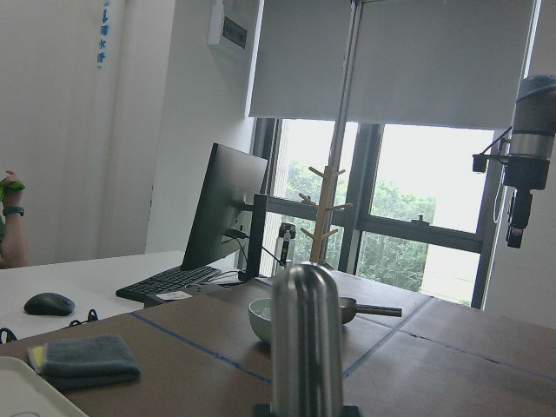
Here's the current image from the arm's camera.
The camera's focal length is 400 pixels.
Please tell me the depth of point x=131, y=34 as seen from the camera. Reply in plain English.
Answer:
Along the camera's viewing axis, point x=131, y=34 is 239.1 cm out.
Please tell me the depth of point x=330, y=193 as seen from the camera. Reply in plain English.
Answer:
Along the camera's viewing axis, point x=330, y=193 is 115.3 cm out.
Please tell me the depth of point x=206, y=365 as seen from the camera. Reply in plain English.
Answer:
Along the camera's viewing axis, point x=206, y=365 is 60.7 cm out.
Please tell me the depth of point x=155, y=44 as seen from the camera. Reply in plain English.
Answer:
Along the camera's viewing axis, point x=155, y=44 is 232.3 cm out.
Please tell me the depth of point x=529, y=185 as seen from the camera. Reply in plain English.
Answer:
Along the camera's viewing axis, point x=529, y=185 is 77.6 cm out.
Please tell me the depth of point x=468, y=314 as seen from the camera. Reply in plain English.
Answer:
Along the camera's viewing axis, point x=468, y=314 is 109.8 cm out.
